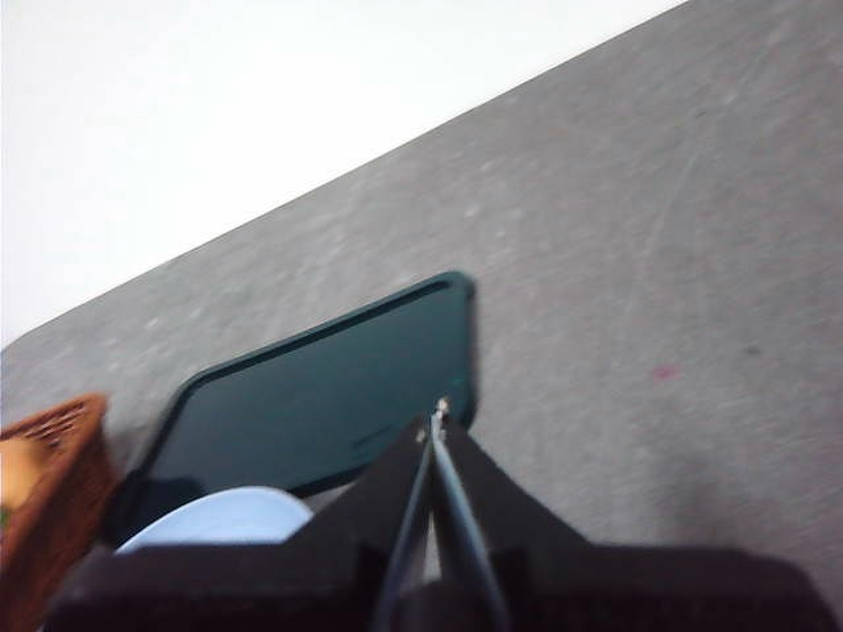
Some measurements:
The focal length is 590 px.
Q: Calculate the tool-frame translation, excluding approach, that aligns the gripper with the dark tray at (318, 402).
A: Move the gripper 7 centimeters to the left and 12 centimeters down.
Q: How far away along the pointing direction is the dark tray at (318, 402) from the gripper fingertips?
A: It's 23 centimeters.
